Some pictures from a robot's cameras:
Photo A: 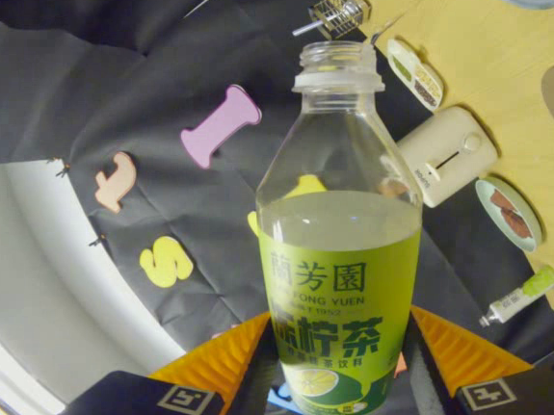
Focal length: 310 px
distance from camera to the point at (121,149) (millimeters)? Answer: 1031 millimeters
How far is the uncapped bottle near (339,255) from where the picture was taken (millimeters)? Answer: 85 millimeters
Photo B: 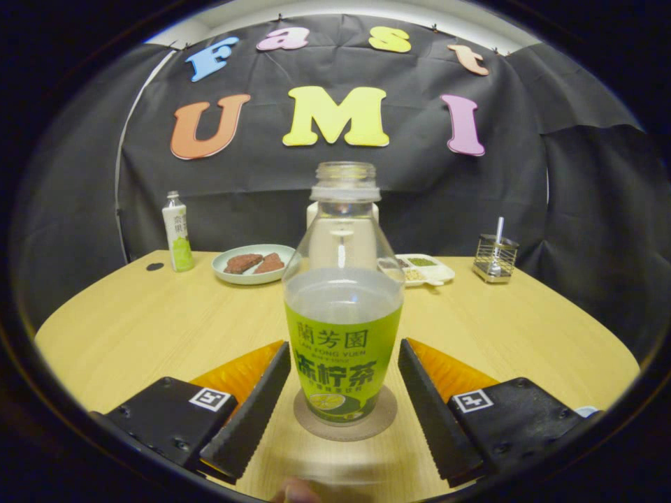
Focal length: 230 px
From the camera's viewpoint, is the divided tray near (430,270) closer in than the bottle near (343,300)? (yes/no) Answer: no
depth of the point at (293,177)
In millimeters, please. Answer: 608 millimeters
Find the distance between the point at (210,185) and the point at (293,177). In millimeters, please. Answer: 273 millimeters
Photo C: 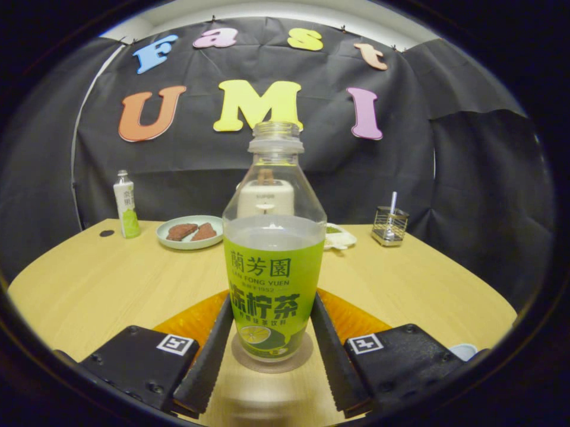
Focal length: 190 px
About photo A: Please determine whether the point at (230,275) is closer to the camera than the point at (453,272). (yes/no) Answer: no
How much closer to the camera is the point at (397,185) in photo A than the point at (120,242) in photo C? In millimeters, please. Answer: 273 millimeters
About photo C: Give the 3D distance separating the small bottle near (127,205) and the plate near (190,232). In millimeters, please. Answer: 200 millimeters
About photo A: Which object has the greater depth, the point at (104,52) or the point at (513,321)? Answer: the point at (104,52)
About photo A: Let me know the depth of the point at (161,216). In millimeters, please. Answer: 1019 millimeters
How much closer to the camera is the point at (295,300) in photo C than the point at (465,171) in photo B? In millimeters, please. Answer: 504 millimeters
